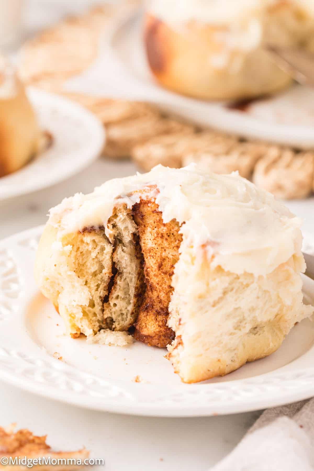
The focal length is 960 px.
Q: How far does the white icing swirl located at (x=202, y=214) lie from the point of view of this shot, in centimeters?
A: Its depth is about 33.4cm.
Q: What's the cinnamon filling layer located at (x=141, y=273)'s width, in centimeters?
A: 2.4cm, roughly.
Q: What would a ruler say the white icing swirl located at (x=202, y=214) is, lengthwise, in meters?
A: Approximately 0.084m.
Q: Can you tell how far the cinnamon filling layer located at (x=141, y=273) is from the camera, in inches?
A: The camera is 14.4in from the cinnamon filling layer located at (x=141, y=273).
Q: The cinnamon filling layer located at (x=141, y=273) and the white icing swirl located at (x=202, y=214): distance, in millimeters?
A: I'd say 44mm.
